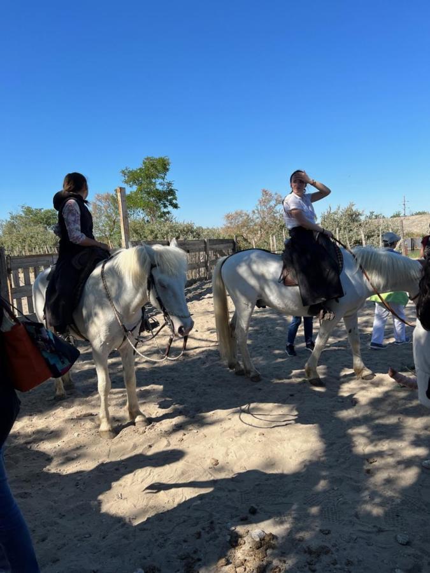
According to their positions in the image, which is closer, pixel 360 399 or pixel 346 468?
pixel 346 468

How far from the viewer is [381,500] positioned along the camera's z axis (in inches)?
94.7

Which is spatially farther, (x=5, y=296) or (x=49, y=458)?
(x=5, y=296)

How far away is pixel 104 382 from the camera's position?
136 inches

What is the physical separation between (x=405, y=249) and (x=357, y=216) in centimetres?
878

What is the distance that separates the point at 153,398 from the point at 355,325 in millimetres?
2859

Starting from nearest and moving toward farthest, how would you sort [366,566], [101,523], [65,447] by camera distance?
[366,566], [101,523], [65,447]

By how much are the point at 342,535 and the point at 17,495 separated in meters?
2.42

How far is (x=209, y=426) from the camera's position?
3.62 meters

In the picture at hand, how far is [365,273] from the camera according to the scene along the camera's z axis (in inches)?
172

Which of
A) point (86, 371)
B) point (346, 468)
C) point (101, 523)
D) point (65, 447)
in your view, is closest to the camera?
point (101, 523)

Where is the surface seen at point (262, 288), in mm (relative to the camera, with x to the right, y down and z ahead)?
(654, 31, 4777)

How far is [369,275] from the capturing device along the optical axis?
4383 millimetres

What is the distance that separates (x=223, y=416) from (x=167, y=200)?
27.1 metres

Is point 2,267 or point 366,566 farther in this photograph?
point 2,267

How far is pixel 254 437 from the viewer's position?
3.35m

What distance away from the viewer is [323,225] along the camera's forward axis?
929 inches

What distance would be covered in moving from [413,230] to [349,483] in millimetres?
33024

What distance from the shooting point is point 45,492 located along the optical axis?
9.13 feet

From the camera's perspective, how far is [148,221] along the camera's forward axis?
28844mm

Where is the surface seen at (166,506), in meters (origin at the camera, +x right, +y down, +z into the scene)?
(-0.35, 1.59, 2.49)

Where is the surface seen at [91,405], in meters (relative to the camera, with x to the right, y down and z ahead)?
(-1.55, 1.49, 4.32)

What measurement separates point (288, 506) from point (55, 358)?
74.2 inches
